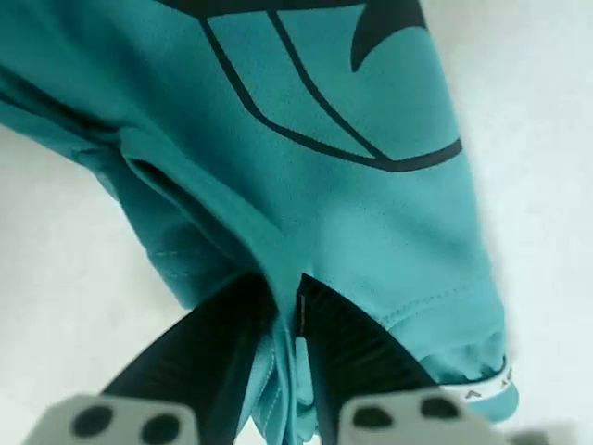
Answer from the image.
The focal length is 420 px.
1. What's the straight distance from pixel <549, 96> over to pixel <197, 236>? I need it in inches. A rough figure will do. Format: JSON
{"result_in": 5}
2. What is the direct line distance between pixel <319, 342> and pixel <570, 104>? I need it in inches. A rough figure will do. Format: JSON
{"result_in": 4}
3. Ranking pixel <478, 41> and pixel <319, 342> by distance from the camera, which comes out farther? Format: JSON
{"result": "pixel <478, 41>"}
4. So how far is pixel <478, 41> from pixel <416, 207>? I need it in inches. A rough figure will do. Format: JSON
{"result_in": 2}
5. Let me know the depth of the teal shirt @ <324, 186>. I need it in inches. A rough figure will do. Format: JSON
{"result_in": 5}
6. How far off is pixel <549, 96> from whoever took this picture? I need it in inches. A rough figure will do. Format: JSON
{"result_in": 5}
